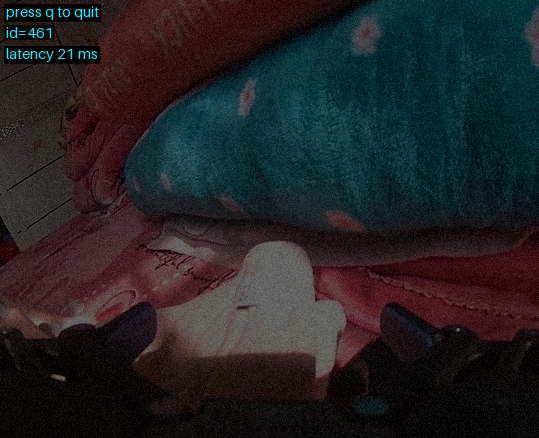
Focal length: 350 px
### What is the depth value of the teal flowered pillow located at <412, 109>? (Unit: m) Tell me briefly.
About 0.139 m.

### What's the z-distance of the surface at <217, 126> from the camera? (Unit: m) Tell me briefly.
Looks like 0.266 m.

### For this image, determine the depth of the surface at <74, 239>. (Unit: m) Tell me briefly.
0.834 m from the camera.

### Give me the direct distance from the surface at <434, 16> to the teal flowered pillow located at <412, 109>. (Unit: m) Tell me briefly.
0.046 m or so.

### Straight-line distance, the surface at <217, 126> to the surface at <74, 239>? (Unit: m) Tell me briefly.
Roughly 0.760 m.

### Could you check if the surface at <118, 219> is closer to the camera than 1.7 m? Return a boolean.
true

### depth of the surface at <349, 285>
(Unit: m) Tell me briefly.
Depth: 0.264 m.

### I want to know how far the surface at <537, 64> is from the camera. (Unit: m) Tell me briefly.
0.093 m.

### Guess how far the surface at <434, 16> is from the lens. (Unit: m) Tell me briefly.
Maybe 0.121 m.

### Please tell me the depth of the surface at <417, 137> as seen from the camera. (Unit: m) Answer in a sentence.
The camera is 0.143 m from the surface at <417, 137>.

